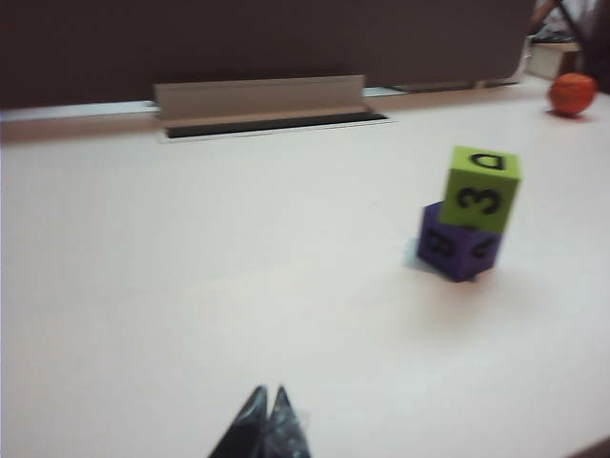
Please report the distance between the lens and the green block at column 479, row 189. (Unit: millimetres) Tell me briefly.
Estimated at 329 millimeters.
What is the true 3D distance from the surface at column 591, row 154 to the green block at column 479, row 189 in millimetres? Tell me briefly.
Somewhere around 436 millimeters.
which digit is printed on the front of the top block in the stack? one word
three
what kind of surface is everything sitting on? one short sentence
It's a plain white tabletop.
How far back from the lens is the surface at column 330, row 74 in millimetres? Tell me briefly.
809 millimeters or so.
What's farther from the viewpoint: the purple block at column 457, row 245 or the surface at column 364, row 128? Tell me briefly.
I think the surface at column 364, row 128.
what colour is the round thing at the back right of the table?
orange-red
